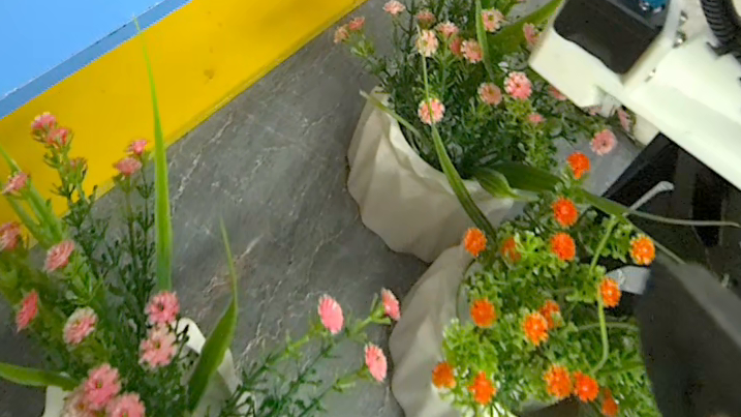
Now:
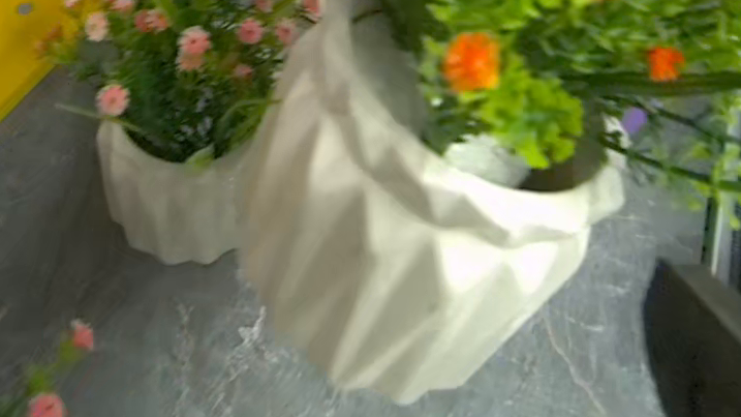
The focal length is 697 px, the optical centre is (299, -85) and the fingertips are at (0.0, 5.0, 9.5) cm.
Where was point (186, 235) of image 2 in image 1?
[417, 232]
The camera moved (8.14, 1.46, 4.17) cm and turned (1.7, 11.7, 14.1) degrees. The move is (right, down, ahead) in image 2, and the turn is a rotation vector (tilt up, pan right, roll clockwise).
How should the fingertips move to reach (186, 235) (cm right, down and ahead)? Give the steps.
Match in image 1: (417, 232)
Lens distortion: small
Corrected for the turn = (417, 232) rotated by (-1.7, -11.7, -14.1) degrees = (351, 228)
Parallax in x = 351 − 186 = 165 px
Pixels from centre = 351 − 299 = 52 px
Depth = (focal length × move right − pixels from centre × move ahead) / parallax = (697 × 8.14 − 52 × 4.17) / 165 = (5673.58 − 216.84) / 165 = 5456.74 / 165 = 33.1 cm
Right of the camera ≈ -5.4 cm
Down from the camera ≈ 14.2 cm
Offset = (right, down, depth) − fingertips = (-5.4, 14.2, 33.1) − (0.0, 5.0, 9.5) = (-5.4, 9.2, 23.6) cm
Would closing now pinch that exact spot? no
